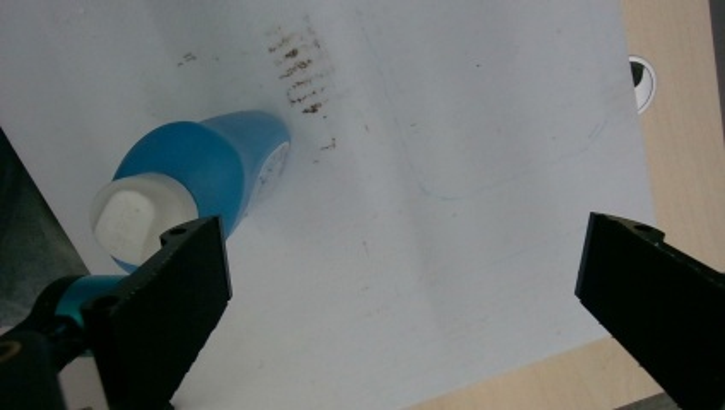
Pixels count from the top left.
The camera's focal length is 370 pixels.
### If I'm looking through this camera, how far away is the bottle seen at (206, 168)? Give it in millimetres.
About 149 mm from the camera.

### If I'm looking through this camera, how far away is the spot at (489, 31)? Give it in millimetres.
About 300 mm from the camera.

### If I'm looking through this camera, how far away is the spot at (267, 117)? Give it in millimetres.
About 288 mm from the camera.

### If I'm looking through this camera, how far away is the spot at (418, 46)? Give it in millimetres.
About 300 mm from the camera.

